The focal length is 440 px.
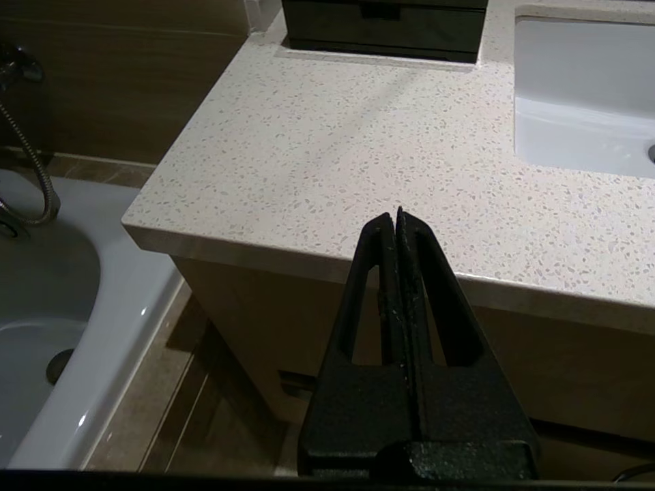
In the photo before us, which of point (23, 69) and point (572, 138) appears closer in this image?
point (572, 138)

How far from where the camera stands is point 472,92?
0.443 meters

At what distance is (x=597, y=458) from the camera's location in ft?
1.961

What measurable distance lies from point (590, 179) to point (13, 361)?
110.4cm

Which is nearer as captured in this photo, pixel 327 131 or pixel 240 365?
pixel 327 131

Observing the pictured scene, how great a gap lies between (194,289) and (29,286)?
0.637m

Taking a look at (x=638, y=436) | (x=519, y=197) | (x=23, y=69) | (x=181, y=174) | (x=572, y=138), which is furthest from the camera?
(x=23, y=69)

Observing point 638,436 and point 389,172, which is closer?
point 389,172

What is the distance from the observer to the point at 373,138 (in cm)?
41.3

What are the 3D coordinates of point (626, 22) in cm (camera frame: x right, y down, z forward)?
(36.9, -27.6, 52.2)

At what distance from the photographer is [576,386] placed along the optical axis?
44.5 centimetres

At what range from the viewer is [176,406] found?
1.843 ft

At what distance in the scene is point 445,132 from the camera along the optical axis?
41.0cm

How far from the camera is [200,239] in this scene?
369 mm

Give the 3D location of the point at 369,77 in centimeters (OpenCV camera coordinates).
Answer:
(4.6, -17.8, 47.1)

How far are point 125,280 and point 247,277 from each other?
0.273 m

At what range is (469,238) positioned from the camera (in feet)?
1.098

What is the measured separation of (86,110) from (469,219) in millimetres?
652

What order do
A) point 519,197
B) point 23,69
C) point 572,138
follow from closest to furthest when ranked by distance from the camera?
point 519,197 → point 572,138 → point 23,69

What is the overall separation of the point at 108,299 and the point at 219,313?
18.3 centimetres

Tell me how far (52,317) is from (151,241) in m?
0.757

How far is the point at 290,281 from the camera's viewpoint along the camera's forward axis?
16.14 inches

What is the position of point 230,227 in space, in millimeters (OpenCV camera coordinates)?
(-78, -15, 367)
